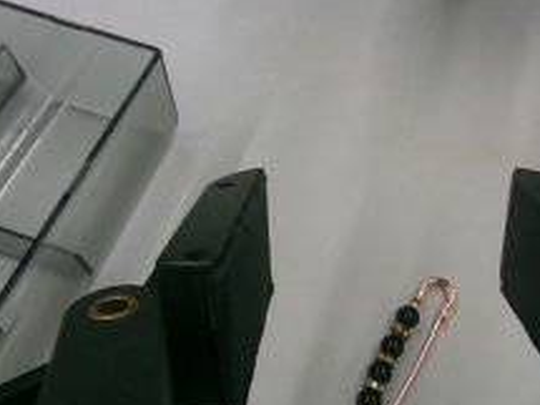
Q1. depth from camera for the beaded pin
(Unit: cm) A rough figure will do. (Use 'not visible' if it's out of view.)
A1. 16 centimetres

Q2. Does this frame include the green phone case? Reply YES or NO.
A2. NO

